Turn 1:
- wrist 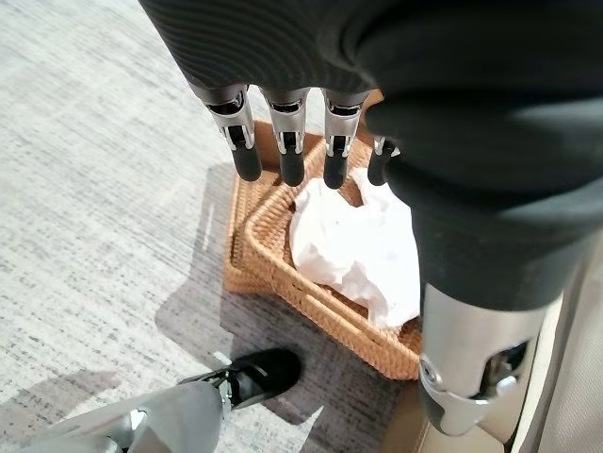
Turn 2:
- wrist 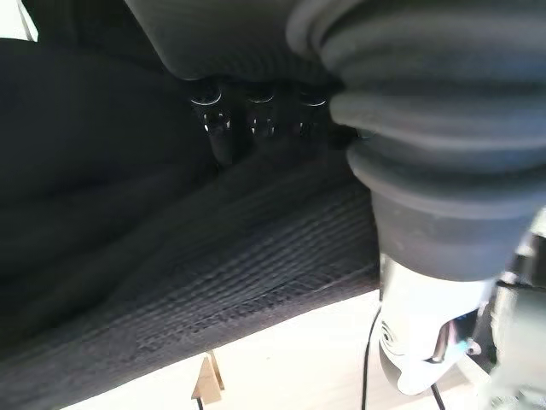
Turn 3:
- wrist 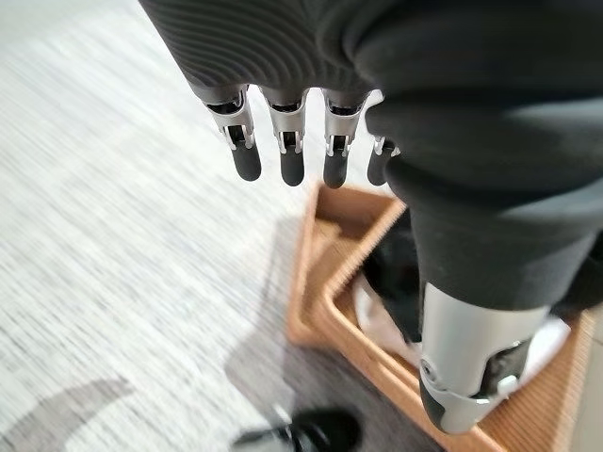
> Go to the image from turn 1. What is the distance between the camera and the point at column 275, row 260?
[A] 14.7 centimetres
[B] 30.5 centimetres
[B] 30.5 centimetres
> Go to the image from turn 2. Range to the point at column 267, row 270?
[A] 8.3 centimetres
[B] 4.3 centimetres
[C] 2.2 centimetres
[A] 8.3 centimetres
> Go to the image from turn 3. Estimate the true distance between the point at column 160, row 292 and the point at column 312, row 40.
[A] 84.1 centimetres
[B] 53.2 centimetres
[B] 53.2 centimetres
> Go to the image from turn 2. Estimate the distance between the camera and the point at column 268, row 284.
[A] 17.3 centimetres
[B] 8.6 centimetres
[B] 8.6 centimetres
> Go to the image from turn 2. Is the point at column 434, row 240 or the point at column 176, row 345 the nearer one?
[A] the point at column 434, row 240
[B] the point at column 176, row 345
[A] the point at column 434, row 240
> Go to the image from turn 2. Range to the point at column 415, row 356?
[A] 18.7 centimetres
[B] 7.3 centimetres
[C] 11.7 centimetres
[B] 7.3 centimetres
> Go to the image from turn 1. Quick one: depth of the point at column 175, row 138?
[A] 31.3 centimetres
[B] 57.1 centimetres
[B] 57.1 centimetres
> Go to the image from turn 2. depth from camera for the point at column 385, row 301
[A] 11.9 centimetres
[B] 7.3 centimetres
[B] 7.3 centimetres
